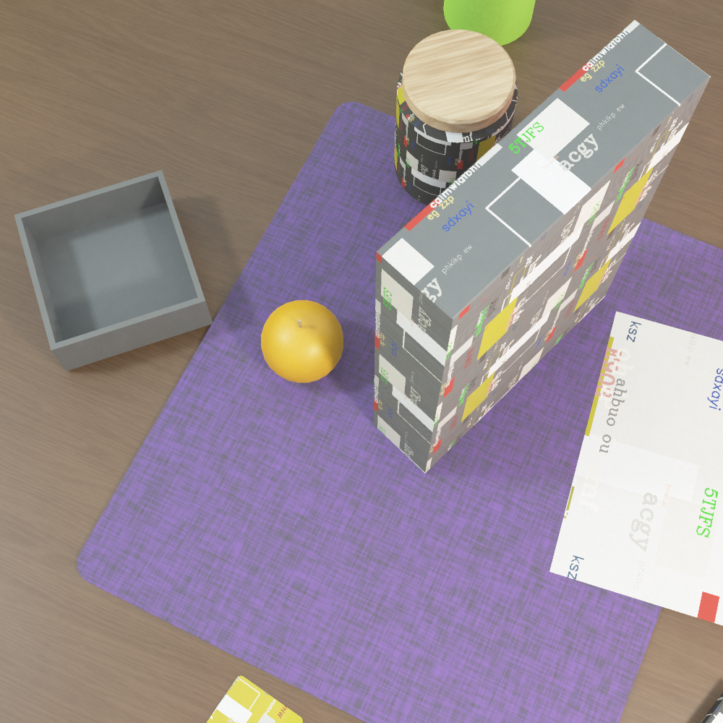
Compared with the tray @ (111, 270), is the box @ (523, 242) farther from the camera?
a. No
b. Yes
a.
From the camera, how far is point (320, 336)?
a. 136 cm
b. 78 cm
b.
Which one is less deep in the scene, point (518, 343) or point (368, 382)?
a. point (518, 343)
b. point (368, 382)
a.
